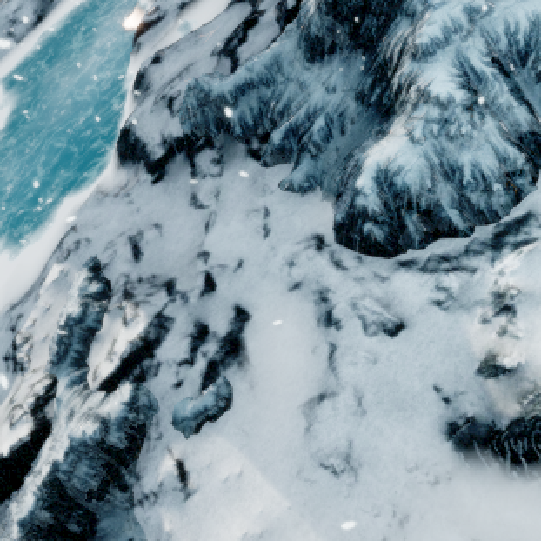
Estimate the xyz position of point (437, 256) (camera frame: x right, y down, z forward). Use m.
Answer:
(1.06, -0.08, 3.82)

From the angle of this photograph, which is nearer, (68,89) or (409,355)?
(409,355)

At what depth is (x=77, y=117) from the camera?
8.52 meters

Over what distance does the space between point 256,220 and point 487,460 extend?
8.47 feet

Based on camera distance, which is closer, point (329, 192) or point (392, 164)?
point (392, 164)

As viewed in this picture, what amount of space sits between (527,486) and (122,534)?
102 inches

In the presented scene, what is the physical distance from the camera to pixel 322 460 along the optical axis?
346 cm

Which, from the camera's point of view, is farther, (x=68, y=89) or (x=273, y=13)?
(x=68, y=89)

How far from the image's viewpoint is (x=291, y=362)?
13.2ft

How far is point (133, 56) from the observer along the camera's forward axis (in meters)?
7.93

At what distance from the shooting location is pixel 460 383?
3.29 meters

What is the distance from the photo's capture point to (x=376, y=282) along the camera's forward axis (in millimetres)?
3914

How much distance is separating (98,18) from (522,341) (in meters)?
9.56

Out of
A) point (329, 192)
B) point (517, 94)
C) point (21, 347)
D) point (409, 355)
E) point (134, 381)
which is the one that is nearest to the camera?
point (409, 355)

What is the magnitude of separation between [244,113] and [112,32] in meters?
5.66

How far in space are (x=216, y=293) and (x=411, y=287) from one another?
1578 mm

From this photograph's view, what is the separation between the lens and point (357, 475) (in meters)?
3.33

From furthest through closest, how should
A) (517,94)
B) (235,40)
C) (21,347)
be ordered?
1. (235,40)
2. (21,347)
3. (517,94)

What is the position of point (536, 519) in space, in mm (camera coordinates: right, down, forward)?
(1324, 1272, 2946)

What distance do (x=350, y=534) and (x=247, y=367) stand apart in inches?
54.2

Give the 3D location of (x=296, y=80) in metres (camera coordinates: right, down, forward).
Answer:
(0.19, -1.63, 5.00)

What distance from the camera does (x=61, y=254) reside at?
590 cm

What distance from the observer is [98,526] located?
3.81 meters
